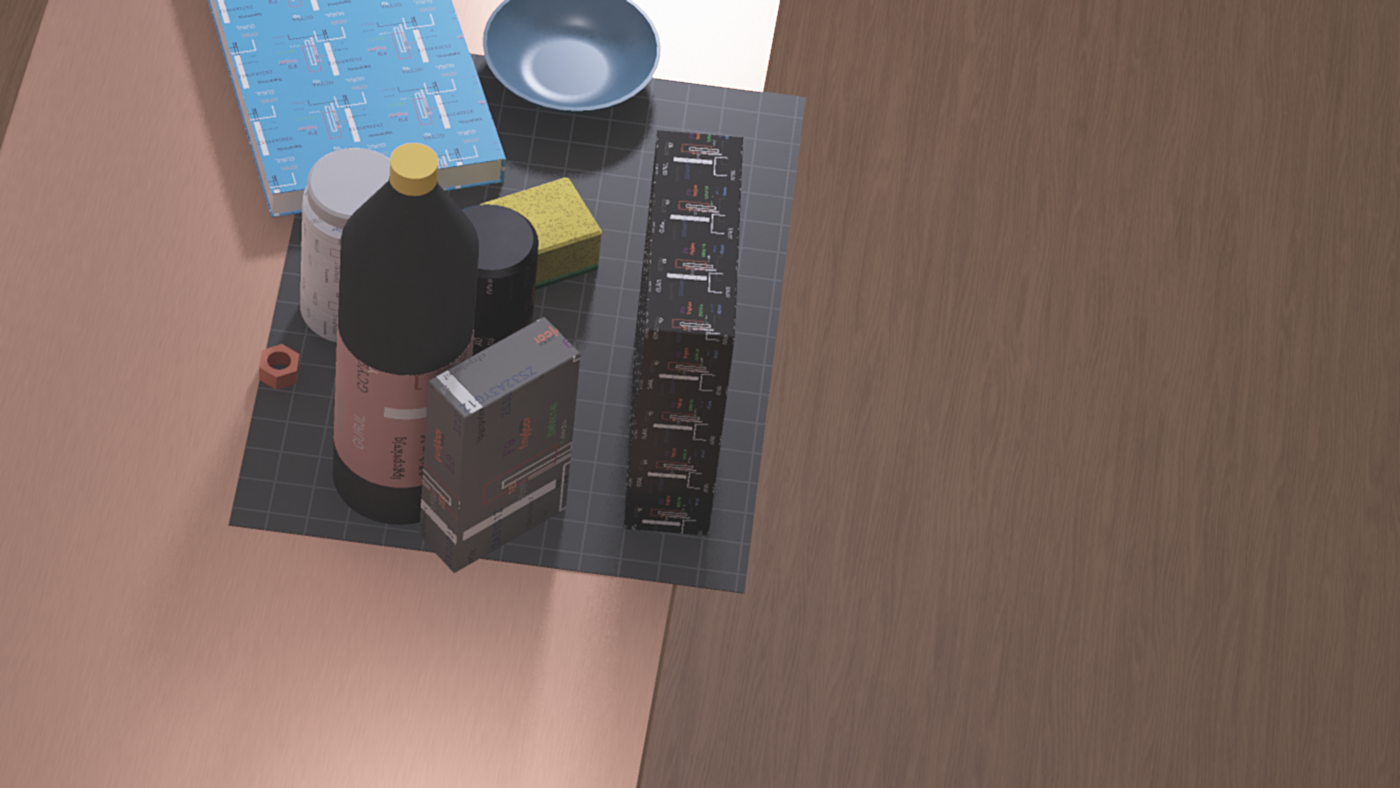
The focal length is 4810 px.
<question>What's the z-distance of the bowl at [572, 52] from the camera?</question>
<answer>Approximately 11.4 feet</answer>
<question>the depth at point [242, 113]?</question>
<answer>Approximately 11.2 feet</answer>
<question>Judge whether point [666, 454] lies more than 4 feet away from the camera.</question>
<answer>Yes</answer>
